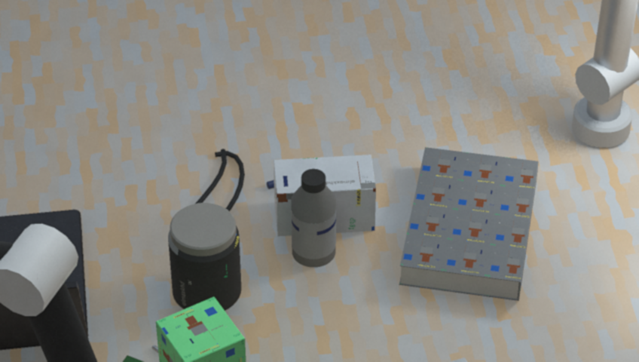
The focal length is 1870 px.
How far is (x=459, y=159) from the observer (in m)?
2.426

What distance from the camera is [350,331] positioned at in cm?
225.7

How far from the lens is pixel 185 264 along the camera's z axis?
7.262ft

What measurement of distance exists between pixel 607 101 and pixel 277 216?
1.505ft

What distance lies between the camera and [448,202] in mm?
2368

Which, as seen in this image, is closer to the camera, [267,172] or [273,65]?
[267,172]

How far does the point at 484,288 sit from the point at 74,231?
20.55 inches

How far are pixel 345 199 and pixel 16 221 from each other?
42.0 cm

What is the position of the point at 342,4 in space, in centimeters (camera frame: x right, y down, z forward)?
(3.3, -25.6, 271.4)

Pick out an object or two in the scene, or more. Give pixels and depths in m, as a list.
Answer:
- box (340,180): 2.338 m
- jar (204,256): 2.202 m

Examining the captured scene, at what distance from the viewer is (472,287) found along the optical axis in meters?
2.295

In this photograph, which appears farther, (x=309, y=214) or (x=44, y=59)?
(x=44, y=59)

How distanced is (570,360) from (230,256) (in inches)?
16.68

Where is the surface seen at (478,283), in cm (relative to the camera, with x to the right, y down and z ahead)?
(19.5, 12.5, 228.7)

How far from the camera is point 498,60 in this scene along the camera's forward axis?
8.605 feet

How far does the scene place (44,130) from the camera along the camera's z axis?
2.519 m

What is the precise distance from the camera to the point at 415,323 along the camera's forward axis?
7.433 ft

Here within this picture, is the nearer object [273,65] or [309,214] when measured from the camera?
[309,214]
